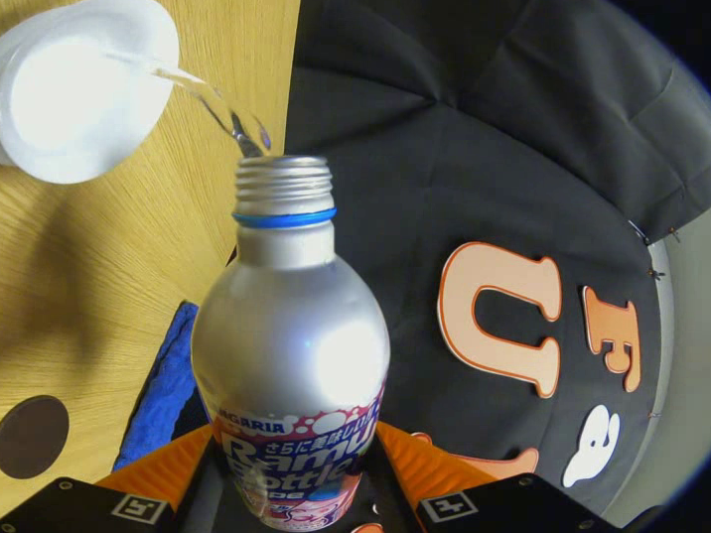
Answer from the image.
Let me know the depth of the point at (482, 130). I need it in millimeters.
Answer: 627
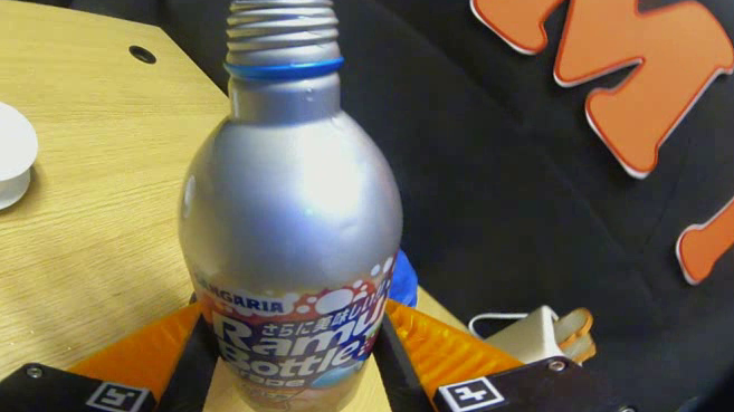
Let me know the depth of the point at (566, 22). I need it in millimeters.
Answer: 372
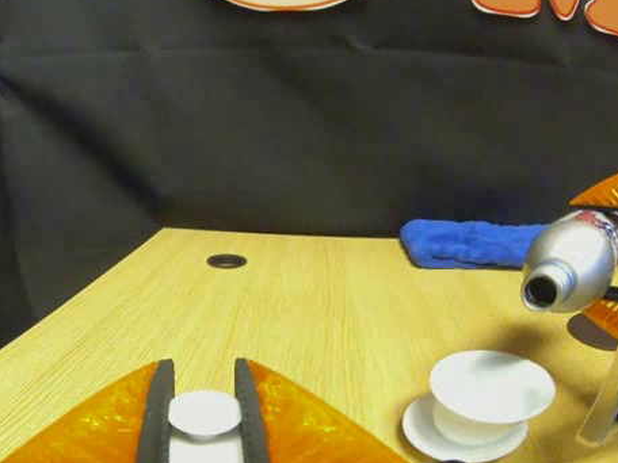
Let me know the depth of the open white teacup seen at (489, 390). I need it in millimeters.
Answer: 248
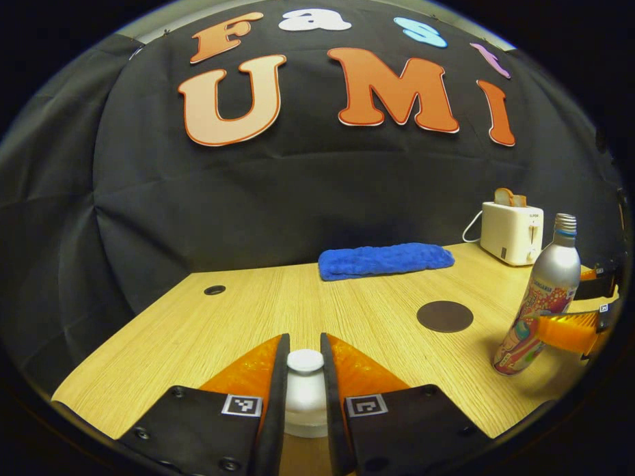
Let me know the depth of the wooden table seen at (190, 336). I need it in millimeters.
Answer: 286
